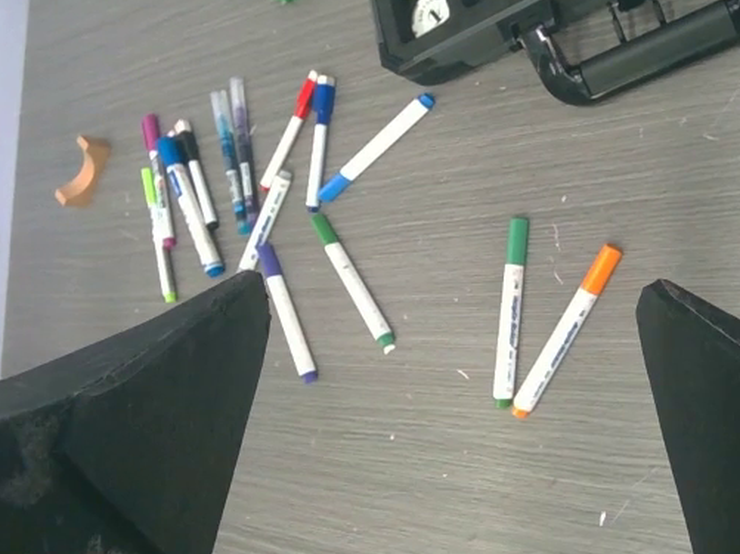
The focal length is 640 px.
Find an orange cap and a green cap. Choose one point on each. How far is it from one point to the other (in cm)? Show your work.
Orange cap: pixel (607, 259), depth ≈ 38.4 cm
Green cap: pixel (516, 244), depth ≈ 41.7 cm
Gap across the image ≈ 5.3 cm
Depth gap = 41.7 − 38.4 = 3.3 cm
Distance = √(gap across the image² + depth gap²) = √(5.3² + 3.3²) = 6.2 cm
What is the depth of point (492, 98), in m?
0.446
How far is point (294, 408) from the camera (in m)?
0.513
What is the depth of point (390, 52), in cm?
43.3
